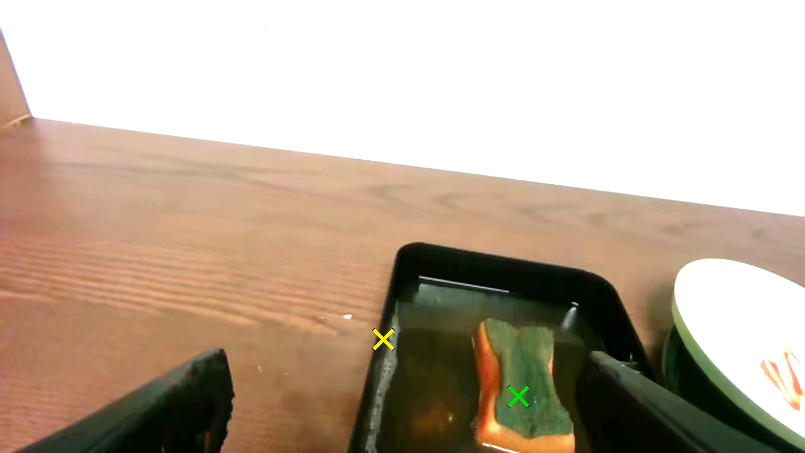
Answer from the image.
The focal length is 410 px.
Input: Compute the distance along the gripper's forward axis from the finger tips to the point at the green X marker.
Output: about 4.3 inches
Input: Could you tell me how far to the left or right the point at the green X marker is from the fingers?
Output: right: 2.8 inches
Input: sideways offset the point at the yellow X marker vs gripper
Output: left: 0.7 inches
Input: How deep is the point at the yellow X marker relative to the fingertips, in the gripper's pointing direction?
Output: about 6.7 inches
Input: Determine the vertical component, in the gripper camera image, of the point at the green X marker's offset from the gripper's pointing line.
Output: down: 5.3 inches
